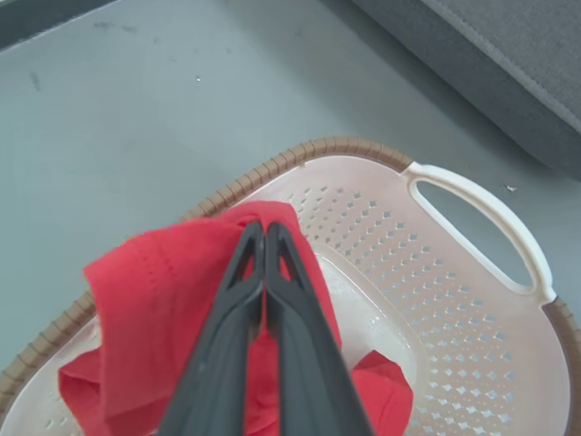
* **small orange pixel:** Not in the image.
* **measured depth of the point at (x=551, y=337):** 22.6cm.
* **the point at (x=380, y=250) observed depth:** 30.2cm.
